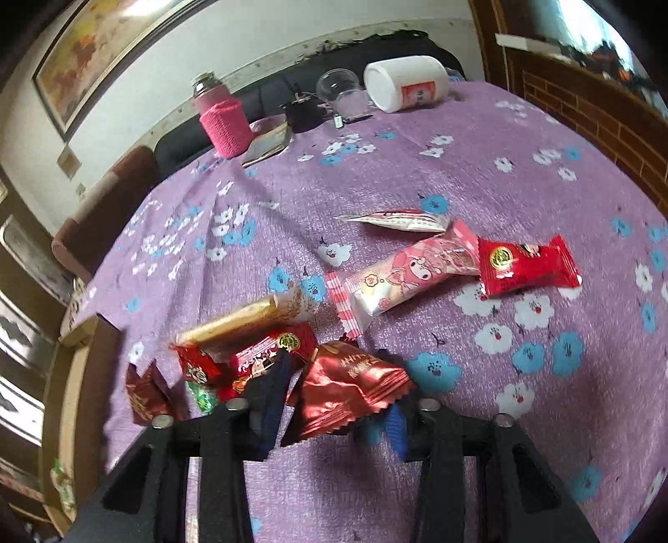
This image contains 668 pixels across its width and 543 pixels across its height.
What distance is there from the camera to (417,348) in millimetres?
123

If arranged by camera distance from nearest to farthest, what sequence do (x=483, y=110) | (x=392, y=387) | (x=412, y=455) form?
(x=412, y=455) → (x=392, y=387) → (x=483, y=110)

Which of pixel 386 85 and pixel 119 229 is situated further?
pixel 119 229

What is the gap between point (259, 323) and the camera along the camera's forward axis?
131 mm

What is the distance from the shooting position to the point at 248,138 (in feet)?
1.32

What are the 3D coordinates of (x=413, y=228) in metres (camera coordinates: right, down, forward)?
(0.050, -0.036, 0.144)

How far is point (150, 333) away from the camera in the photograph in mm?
202

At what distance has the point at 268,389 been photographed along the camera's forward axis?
3.37 inches

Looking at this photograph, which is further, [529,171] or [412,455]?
[529,171]

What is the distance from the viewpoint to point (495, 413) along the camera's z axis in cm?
9.1

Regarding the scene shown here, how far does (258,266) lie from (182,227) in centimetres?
20.3

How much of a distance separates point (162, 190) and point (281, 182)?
0.42 m

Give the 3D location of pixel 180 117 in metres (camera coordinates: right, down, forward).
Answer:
(-0.978, -1.115, 1.191)

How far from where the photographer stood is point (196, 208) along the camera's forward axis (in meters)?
0.33

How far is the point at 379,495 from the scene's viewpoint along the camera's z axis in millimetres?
87

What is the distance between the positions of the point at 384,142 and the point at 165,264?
0.29 meters

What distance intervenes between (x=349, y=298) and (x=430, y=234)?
6.6cm

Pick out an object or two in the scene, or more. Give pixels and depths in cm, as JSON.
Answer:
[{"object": "dark red foil snack", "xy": [347, 389], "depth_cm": 8.8}, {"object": "gold bar", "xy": [246, 318], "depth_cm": 12.9}, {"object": "pink bar", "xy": [409, 272], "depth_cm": 12.7}, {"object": "red packet", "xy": [522, 267], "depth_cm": 11.0}]
